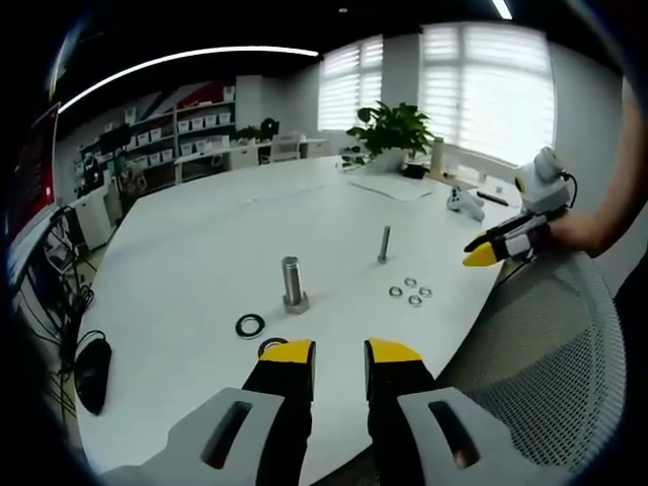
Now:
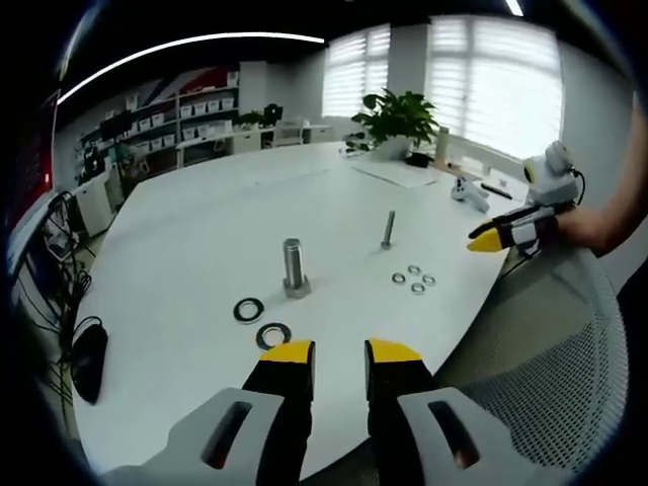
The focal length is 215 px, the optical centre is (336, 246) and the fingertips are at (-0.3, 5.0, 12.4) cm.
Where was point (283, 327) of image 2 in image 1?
[284, 342]
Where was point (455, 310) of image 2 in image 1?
[451, 321]
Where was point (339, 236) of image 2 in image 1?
[337, 251]
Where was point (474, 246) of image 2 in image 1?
[469, 261]
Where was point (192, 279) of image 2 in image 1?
[194, 296]
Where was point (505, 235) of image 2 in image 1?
[499, 247]
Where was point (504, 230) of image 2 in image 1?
[498, 243]
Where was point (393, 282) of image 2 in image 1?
[390, 296]
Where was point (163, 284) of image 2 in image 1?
[165, 300]
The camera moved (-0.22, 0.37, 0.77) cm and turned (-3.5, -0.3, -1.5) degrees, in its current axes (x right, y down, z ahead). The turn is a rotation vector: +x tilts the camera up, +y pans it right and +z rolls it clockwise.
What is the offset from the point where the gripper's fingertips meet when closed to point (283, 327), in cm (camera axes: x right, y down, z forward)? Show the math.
Same point in image 1: (284, 342)
Lens distortion: small
Without the rotation = (284, 342) rotated by (3.5, 0.3, 1.5) degrees = (284, 325)
Disparity in y = 325 - 327 = -2 px, too small to triangulate
Depth by eye ≈ 20.7 cm
Right of the camera ≈ -5.4 cm
Down from the camera ≈ 8.4 cm
From the fingertips = (right, down, depth) - fingertips = (-5.4, 8.4, 20.7) - (-0.3, 5.0, 12.4) = (-5.1, 3.4, 8.3) cm
Would the fingertips close on that exact spot? no
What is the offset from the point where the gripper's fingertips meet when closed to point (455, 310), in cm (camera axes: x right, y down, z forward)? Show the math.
Same point in image 1: (451, 321)
Lens distortion: too large to triangulate
Depth by eye ≈ 23.0 cm
Right of the camera ≈ 14.9 cm
Down from the camera ≈ 8.0 cm
From the fingertips = (right, down, depth) - fingertips = (14.9, 8.0, 23.0) - (-0.3, 5.0, 12.4) = (15.2, 3.0, 10.6) cm
Would the fingertips close on that exact spot? no
